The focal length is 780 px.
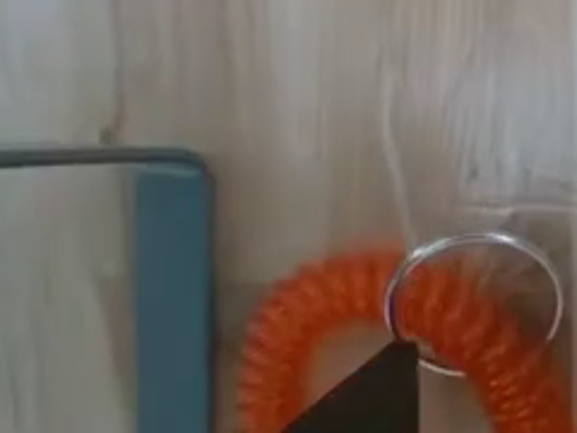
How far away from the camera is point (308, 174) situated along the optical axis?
124mm

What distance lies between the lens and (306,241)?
12.5cm

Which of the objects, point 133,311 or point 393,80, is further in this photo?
point 133,311

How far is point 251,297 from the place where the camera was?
5.16 inches

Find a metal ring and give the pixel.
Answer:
(474, 299)

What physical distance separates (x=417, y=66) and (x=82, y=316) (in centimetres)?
7.6

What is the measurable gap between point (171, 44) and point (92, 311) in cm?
5.0

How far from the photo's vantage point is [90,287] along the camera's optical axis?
147 mm

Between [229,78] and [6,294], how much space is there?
0.206 feet

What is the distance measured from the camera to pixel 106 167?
14.3 cm

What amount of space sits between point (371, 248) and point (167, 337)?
0.040 metres

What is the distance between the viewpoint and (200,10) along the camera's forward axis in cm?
13.0

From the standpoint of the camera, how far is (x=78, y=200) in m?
0.146

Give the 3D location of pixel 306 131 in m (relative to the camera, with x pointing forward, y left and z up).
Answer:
(0.123, -0.003, 0.013)

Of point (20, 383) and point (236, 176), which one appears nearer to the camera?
point (236, 176)

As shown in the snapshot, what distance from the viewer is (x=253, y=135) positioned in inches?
5.04

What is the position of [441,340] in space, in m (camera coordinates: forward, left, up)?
(0.106, -0.021, -0.017)

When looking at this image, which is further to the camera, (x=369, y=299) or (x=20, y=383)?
(x=20, y=383)
